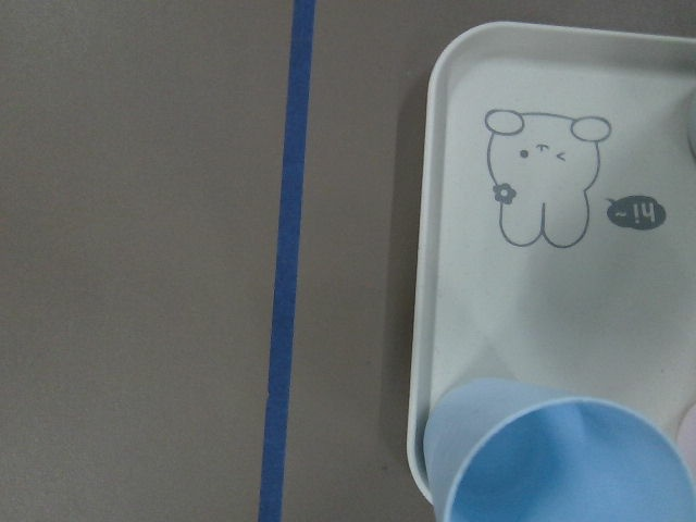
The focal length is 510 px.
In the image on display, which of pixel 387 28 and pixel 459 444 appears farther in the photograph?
pixel 387 28

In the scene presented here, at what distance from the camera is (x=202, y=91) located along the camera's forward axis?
230 mm

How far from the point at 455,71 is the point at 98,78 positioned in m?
0.16

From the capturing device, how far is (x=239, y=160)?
9.03 inches

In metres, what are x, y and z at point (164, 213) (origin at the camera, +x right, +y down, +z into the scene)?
(-0.083, -0.023, 0.227)

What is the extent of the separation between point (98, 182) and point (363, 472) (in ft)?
0.58

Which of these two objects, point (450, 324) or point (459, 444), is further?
point (450, 324)

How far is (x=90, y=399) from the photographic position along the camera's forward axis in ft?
0.73

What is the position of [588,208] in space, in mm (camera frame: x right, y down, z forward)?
(111, -26, 235)

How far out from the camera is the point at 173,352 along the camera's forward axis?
0.738ft

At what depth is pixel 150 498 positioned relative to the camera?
0.22 metres

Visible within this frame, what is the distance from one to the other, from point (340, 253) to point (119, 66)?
13.1cm

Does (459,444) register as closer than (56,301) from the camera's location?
Yes

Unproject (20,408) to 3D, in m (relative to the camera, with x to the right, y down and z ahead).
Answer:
(-0.144, 0.063, 0.221)

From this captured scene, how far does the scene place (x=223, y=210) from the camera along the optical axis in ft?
0.75

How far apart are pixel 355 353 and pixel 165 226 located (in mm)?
102

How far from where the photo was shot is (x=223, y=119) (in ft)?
0.75

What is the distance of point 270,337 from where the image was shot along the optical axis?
227mm

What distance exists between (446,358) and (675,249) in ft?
0.39

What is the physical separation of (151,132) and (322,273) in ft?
0.33

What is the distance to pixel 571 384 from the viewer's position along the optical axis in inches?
9.11
